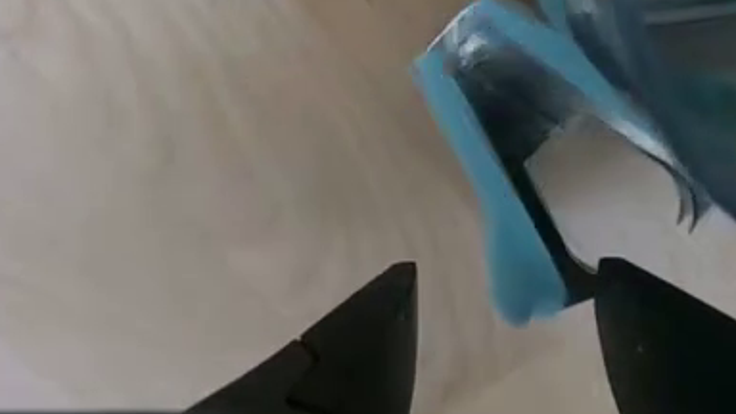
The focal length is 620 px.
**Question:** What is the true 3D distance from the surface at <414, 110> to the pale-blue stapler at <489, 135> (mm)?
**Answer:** 17

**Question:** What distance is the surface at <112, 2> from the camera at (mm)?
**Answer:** 116

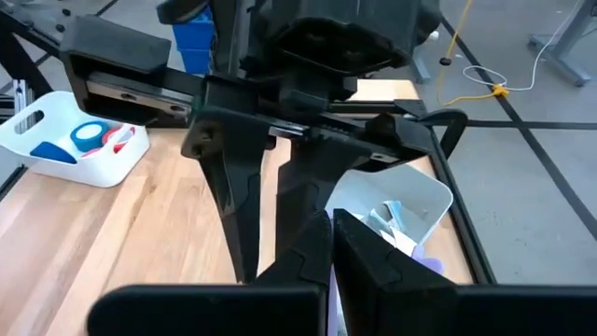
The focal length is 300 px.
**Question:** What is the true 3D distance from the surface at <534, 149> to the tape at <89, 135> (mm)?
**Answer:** 2149

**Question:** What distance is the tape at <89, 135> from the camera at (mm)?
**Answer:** 545

